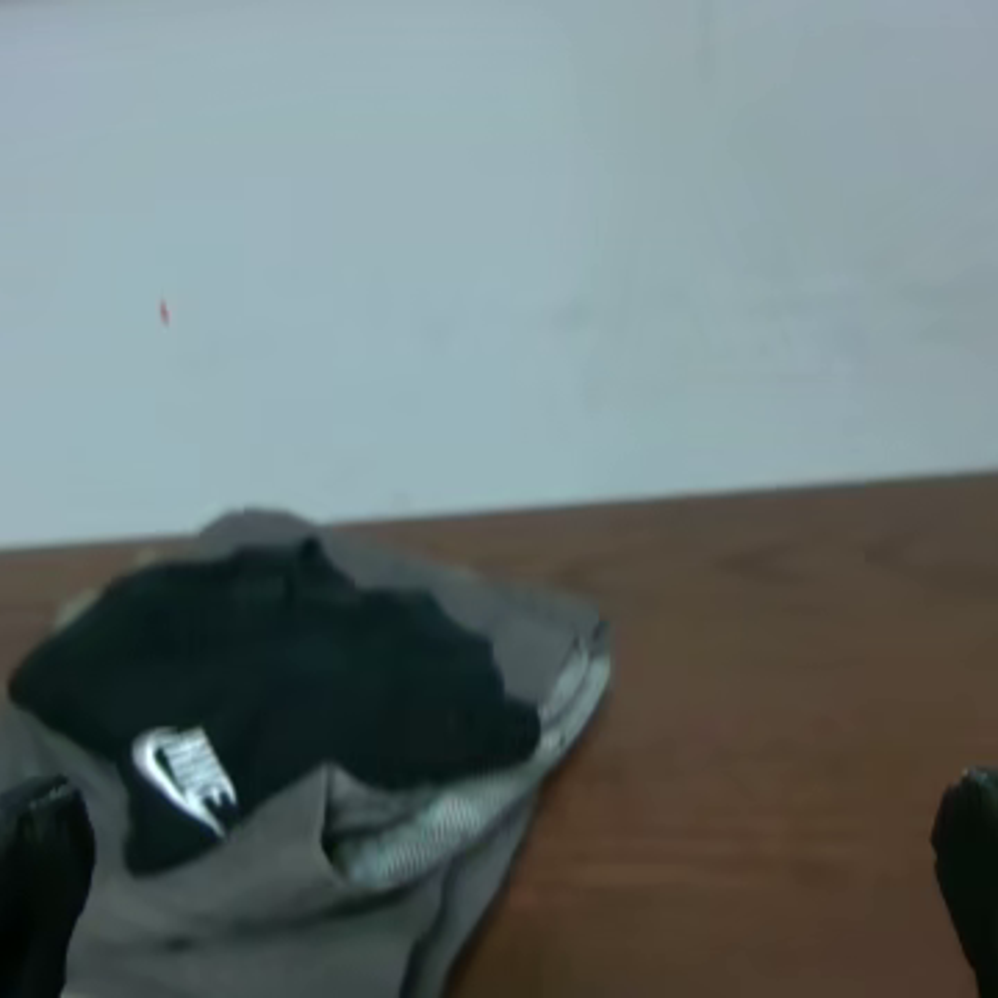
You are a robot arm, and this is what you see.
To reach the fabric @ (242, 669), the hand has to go left.
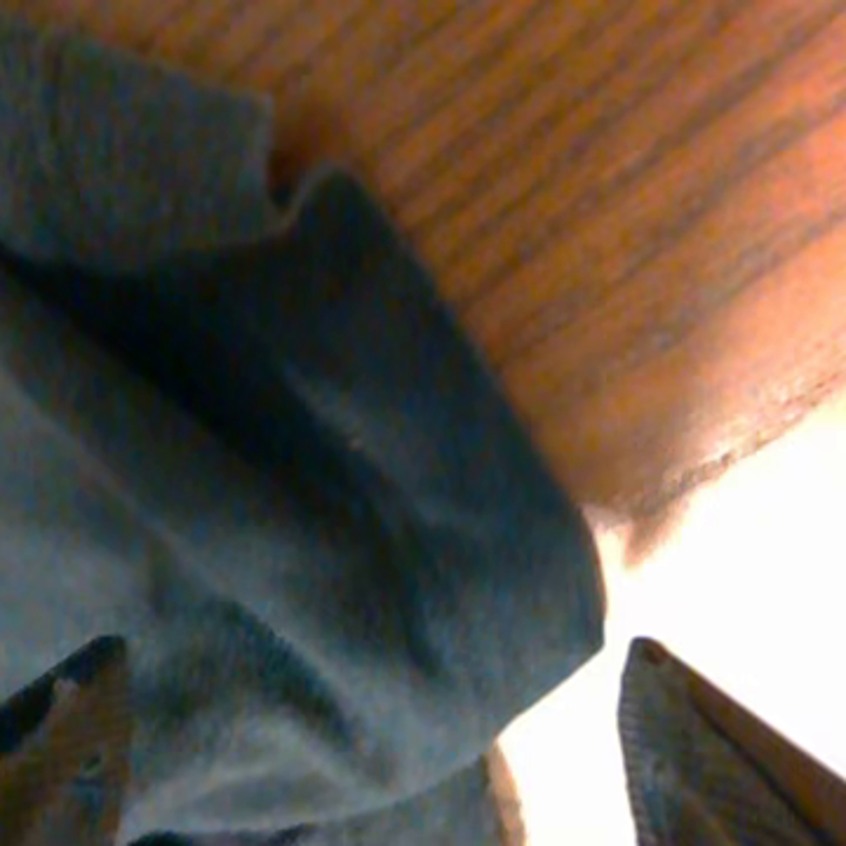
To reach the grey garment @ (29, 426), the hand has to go left.
